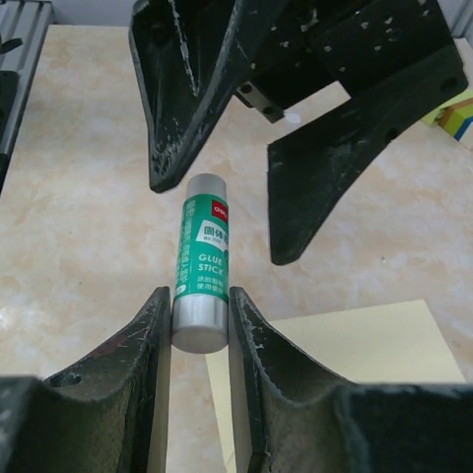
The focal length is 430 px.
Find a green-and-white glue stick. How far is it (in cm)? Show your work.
Location: (202, 246)
Endpoints: (176, 263), (227, 264)
Apparent size = sqrt((227 - 176)^2 + (264 - 263)^2) = 51 px
Physical size: about 1.8 cm
Distance from the camera = focal length * physical size / apparent size = 430 * 1.8 / 51 = 15.2 cm
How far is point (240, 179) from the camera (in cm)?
49.2
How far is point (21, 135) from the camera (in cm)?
50.7
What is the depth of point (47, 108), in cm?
53.9
